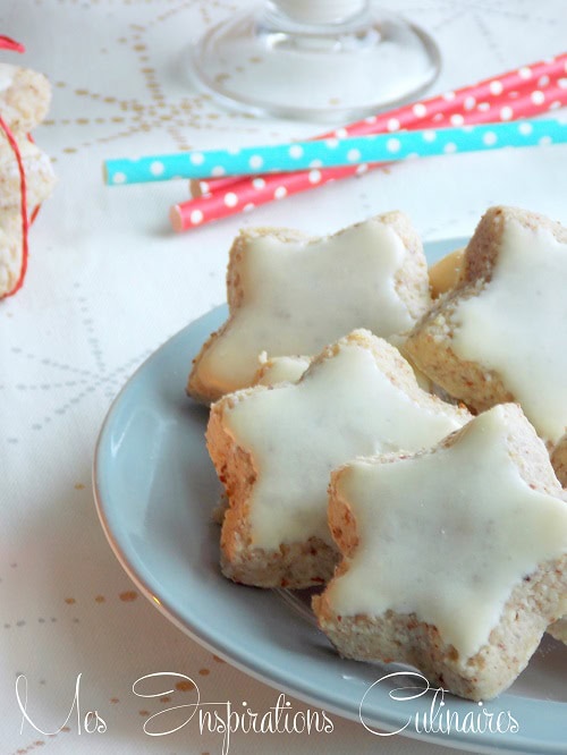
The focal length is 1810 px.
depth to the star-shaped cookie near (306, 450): 36.1 centimeters
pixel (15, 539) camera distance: 40.8 centimeters
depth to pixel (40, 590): 39.5 centimeters
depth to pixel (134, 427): 40.0 centimeters
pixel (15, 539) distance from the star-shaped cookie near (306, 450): 8.3 centimeters
